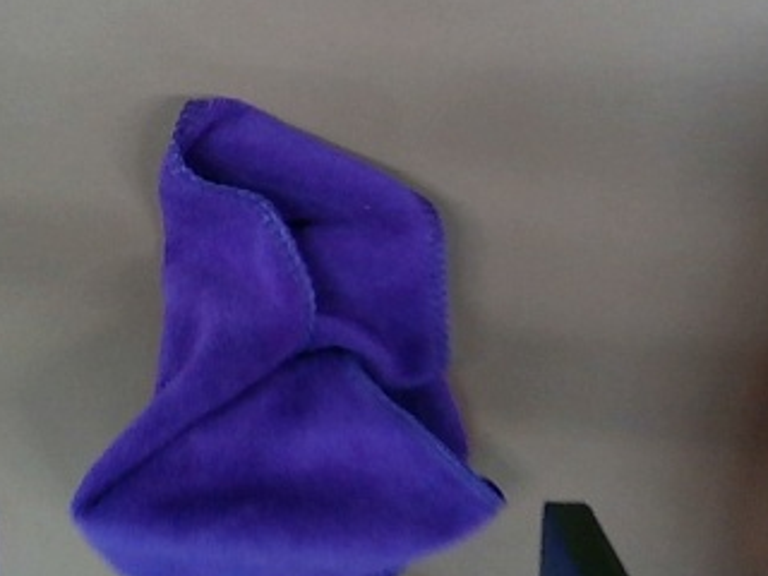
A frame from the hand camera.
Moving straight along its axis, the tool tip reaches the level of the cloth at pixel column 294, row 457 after 12.4 cm.
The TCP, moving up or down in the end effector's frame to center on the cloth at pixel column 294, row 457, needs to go 4.1 cm down.
